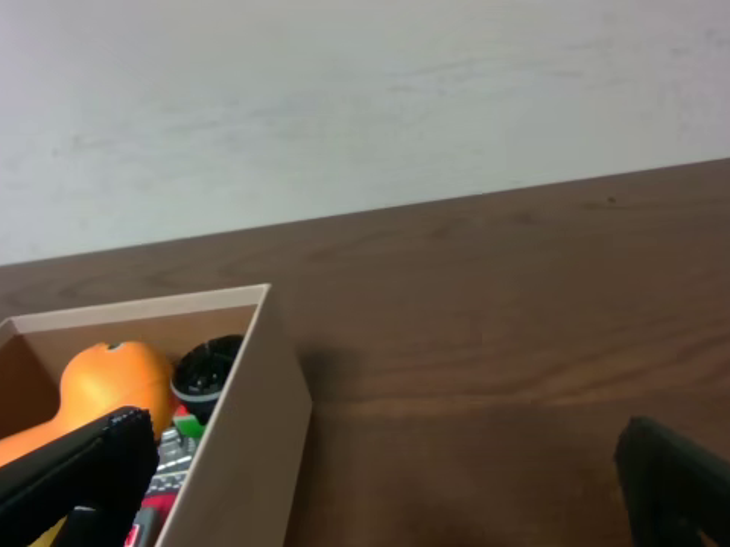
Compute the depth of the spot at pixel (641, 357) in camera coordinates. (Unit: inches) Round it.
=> ~13 in
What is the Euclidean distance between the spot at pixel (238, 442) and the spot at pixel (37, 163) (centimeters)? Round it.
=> ~57 cm
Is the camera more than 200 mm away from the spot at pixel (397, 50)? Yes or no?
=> Yes
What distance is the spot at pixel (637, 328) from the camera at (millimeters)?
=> ~342 mm
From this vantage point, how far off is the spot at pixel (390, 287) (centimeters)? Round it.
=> ~45 cm
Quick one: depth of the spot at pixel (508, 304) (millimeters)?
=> ~397 mm
